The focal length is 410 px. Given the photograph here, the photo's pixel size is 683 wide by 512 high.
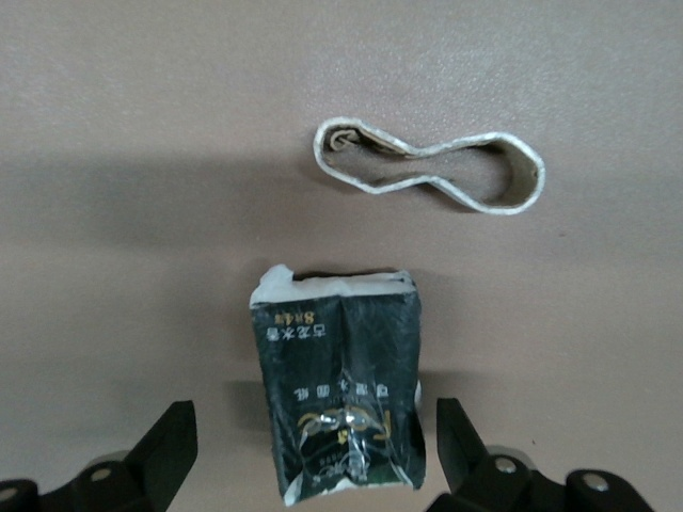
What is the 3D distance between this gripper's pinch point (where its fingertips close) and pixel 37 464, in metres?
0.11

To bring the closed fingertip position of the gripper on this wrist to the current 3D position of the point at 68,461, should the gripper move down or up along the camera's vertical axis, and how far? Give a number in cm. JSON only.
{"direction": "down", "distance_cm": 2.2}

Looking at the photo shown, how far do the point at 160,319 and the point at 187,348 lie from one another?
1.4 cm

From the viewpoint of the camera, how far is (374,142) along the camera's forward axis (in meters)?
0.13

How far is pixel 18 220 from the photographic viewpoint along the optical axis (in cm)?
14.0

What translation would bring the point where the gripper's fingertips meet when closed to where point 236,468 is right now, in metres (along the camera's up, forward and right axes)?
(-0.026, 0.002, -0.033)

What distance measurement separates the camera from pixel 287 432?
0.431ft

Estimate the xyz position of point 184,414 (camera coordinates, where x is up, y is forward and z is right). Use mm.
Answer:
(-53, 139, -54)

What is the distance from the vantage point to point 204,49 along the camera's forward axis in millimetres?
129

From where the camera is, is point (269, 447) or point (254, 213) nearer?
point (254, 213)

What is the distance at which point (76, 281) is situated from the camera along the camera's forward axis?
146 millimetres

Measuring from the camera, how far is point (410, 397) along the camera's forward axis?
0.13 meters

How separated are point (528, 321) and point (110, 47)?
0.17 meters

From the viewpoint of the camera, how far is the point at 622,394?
6.45 inches

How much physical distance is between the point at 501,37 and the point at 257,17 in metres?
0.08

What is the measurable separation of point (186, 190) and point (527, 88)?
0.389ft

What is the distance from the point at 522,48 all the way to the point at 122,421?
197 millimetres

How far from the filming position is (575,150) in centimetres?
14.0

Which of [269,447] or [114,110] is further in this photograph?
[269,447]

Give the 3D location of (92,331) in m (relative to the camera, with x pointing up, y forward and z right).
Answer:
(-0.027, 0.151, -0.093)

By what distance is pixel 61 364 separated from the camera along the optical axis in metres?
0.15

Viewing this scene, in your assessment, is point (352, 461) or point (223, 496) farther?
point (223, 496)

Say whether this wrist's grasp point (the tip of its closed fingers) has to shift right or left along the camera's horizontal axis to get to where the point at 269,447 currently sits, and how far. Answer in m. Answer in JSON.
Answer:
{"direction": "left", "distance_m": 0.019}

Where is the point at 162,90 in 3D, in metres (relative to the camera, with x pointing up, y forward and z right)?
(0.054, 0.131, -0.058)

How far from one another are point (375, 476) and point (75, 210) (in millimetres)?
135
